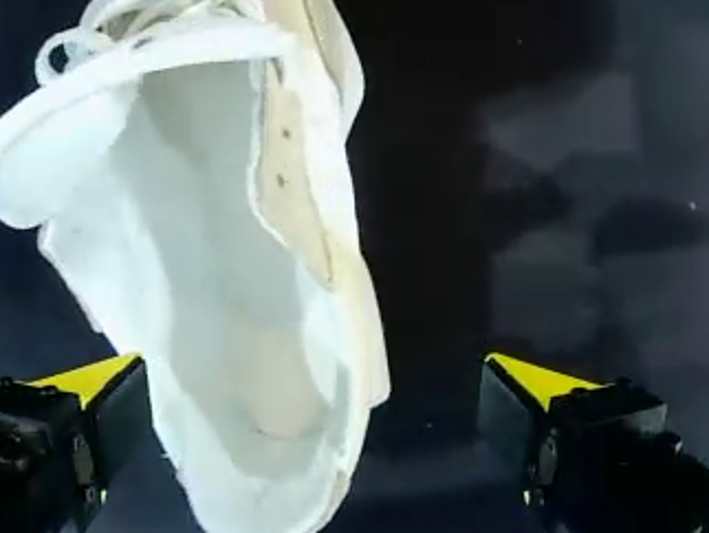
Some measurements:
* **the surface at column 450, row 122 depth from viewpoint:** 220 mm
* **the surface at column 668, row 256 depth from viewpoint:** 230 mm
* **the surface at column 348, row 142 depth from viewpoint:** 221 mm
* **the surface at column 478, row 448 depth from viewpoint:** 243 mm
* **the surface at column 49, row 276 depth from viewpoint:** 228 mm
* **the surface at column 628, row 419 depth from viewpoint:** 71 mm
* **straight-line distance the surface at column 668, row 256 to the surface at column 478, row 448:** 155 mm
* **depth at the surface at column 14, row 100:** 213 mm
